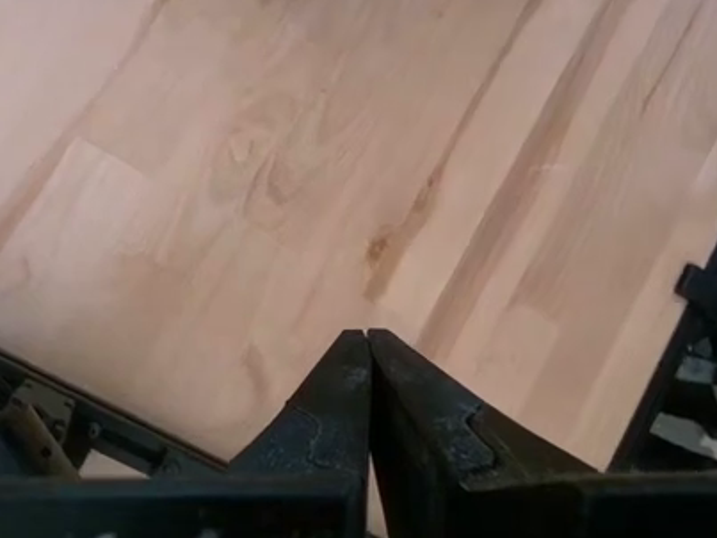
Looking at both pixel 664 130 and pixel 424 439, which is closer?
pixel 424 439

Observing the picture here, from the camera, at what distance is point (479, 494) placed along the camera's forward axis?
0.172 feet

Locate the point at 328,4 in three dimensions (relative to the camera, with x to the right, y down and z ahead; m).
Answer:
(-0.019, -0.158, 0.341)

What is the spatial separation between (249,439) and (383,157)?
0.618 ft

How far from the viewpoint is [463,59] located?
0.374 m

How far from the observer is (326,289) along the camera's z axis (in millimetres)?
351

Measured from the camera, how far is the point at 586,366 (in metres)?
0.422

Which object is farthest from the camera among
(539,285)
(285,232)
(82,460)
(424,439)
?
(539,285)

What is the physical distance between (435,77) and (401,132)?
0.140ft

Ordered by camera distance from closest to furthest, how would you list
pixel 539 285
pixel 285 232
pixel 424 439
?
pixel 424 439 → pixel 285 232 → pixel 539 285

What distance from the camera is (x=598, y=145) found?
0.415 m

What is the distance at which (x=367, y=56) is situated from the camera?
0.351m

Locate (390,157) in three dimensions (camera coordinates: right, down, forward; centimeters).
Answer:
(1.9, -6.9, 36.0)

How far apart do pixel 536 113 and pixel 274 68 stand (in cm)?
18.1

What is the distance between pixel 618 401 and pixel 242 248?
296 mm

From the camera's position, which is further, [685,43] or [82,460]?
[685,43]

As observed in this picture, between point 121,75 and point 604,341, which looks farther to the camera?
point 604,341

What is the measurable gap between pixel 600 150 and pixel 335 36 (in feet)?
0.674

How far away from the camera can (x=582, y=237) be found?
1.360ft

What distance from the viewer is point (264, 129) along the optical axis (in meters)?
0.332

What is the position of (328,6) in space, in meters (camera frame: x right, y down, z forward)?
(-0.019, -0.157, 0.341)

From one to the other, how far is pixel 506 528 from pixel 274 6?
0.337 meters

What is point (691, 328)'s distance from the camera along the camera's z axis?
0.454 metres
